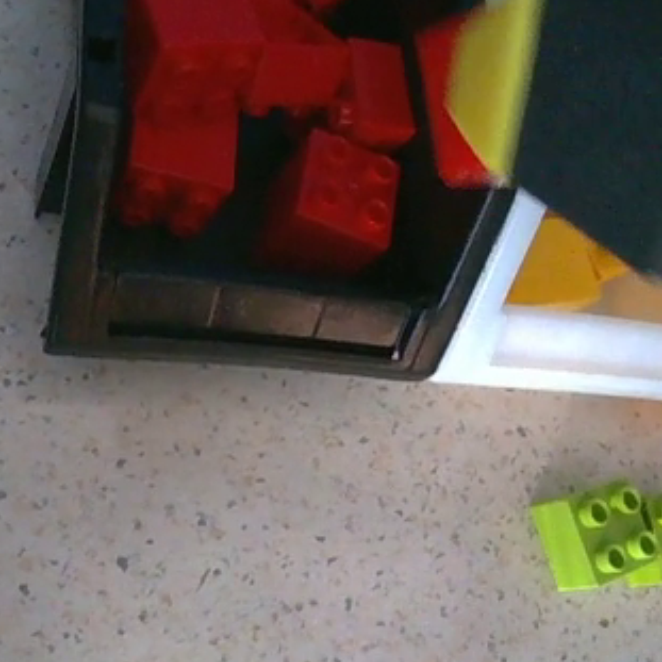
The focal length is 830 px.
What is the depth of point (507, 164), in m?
0.142
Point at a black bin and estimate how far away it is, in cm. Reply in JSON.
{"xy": [79, 235], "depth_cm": 19.9}
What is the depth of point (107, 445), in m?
0.244
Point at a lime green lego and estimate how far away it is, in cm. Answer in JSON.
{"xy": [629, 533], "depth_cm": 28.8}
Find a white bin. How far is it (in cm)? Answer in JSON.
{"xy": [588, 343], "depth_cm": 27.5}
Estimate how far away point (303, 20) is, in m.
0.271
